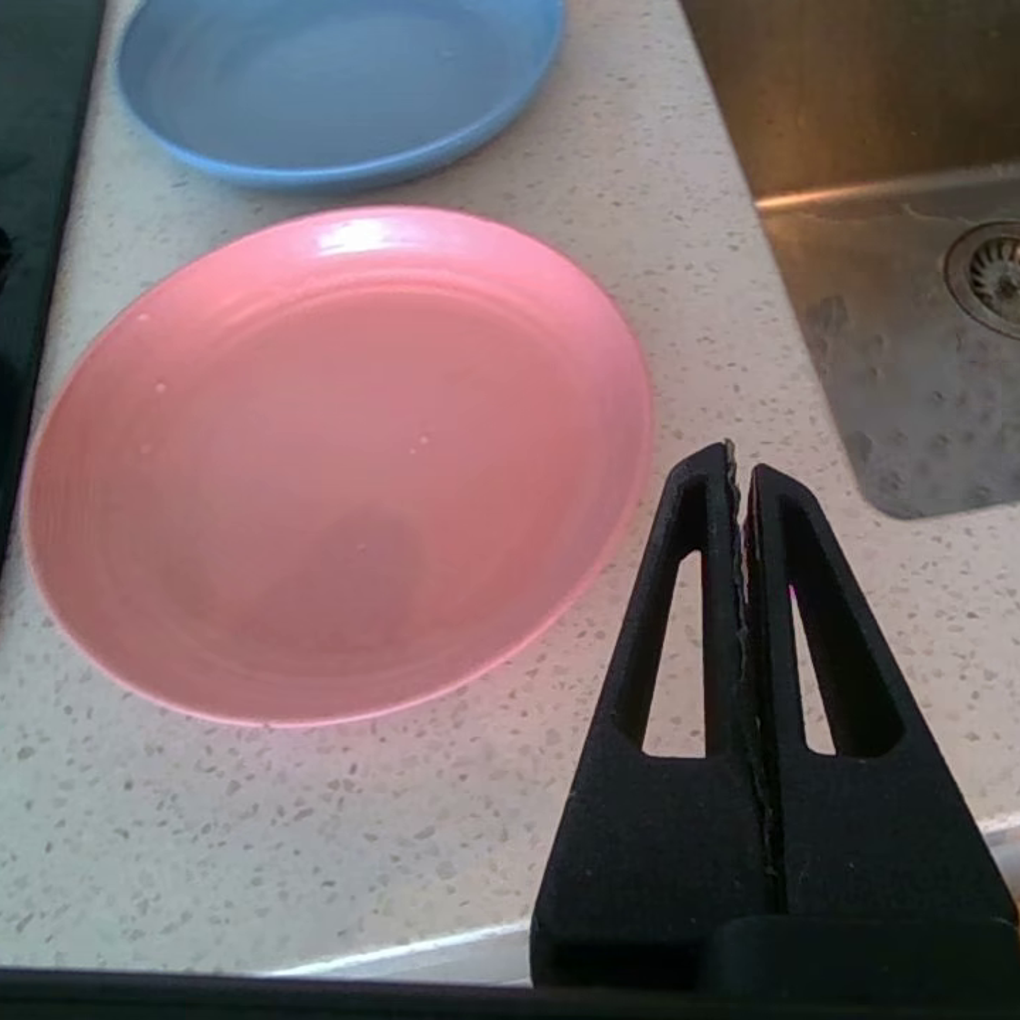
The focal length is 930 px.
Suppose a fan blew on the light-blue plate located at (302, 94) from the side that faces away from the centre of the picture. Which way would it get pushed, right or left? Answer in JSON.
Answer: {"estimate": "right"}
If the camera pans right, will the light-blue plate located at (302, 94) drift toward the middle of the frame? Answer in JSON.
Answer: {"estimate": "no"}
